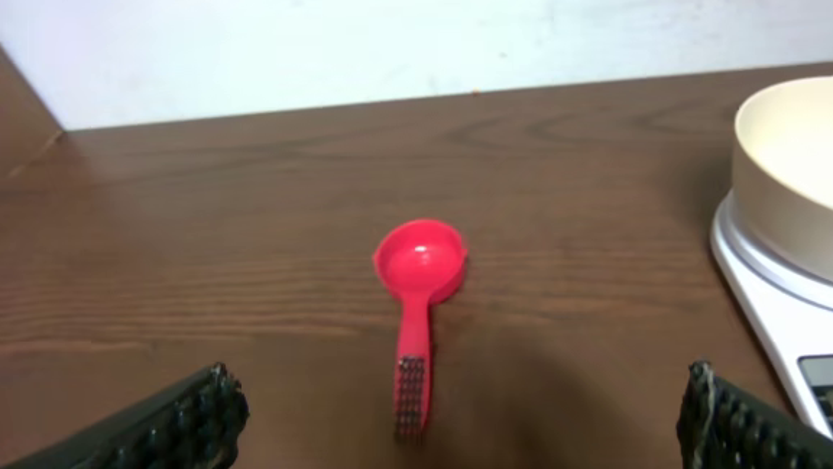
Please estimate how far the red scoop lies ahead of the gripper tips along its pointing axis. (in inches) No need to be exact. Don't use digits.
Ten inches.
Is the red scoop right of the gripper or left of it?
Left.
